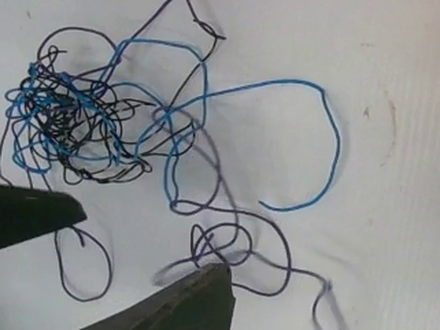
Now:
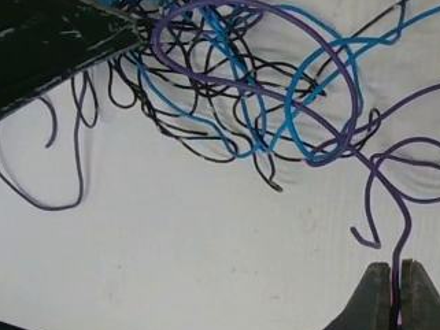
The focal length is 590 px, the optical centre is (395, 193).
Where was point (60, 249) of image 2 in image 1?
hidden
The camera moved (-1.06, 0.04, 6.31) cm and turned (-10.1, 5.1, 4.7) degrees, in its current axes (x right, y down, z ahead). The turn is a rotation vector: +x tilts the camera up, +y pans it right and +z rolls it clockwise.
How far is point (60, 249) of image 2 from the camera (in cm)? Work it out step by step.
Match in image 1: hidden, so can't triangulate
Estimated depth: about 35.0 cm
